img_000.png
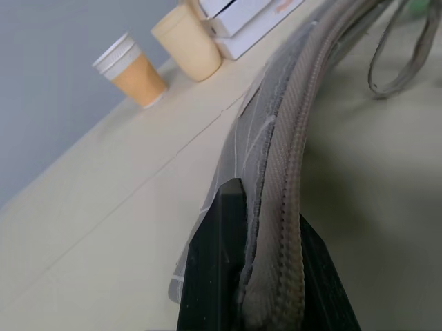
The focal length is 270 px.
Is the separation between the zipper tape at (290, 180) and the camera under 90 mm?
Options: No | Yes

Yes

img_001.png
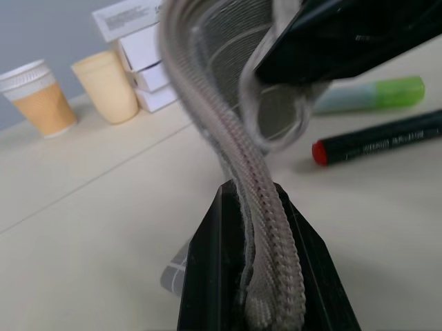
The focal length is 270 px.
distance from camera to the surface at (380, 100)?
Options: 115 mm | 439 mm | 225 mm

225 mm

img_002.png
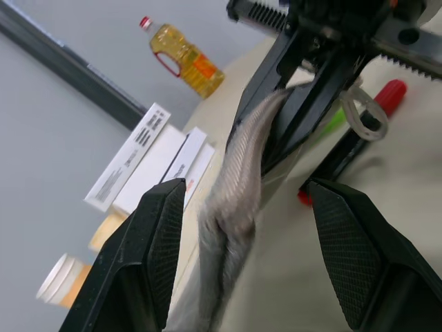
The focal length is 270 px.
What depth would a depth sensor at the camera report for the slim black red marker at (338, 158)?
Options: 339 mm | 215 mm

215 mm

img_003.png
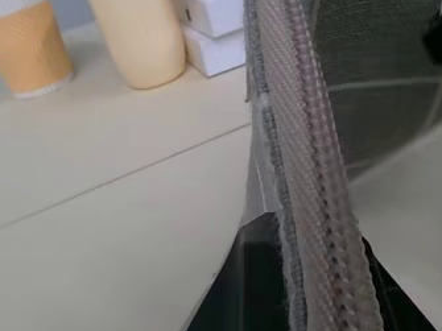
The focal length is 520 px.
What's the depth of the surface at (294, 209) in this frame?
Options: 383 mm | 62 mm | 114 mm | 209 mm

62 mm

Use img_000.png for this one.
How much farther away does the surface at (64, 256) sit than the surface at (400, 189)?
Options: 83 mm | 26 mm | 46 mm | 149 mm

149 mm

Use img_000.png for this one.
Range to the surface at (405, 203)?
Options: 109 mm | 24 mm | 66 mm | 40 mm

109 mm

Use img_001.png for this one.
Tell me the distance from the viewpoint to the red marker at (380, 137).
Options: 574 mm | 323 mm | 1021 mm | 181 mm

181 mm

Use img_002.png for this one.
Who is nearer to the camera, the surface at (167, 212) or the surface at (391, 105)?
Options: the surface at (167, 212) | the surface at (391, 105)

the surface at (167, 212)

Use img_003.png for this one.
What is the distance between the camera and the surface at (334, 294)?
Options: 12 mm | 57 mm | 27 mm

57 mm

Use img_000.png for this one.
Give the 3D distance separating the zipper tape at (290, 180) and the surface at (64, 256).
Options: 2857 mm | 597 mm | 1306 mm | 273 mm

273 mm

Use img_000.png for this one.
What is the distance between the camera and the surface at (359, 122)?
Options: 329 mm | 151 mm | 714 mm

151 mm

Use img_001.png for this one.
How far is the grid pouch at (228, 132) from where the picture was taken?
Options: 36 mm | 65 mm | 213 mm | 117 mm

65 mm

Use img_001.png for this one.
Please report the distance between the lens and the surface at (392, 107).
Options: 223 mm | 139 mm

223 mm

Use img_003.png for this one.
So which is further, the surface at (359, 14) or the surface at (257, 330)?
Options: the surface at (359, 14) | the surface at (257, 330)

the surface at (359, 14)

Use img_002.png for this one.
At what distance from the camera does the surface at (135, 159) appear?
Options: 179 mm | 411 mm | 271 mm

411 mm

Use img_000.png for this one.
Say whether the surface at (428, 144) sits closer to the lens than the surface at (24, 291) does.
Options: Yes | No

Yes

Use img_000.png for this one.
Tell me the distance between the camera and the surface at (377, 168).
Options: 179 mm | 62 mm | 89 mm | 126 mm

126 mm

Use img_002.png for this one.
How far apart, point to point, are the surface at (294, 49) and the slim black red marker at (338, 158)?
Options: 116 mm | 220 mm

116 mm

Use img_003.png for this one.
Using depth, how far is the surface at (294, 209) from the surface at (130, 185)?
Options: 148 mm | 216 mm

216 mm

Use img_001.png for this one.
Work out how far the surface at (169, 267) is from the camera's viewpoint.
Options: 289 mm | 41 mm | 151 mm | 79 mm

151 mm

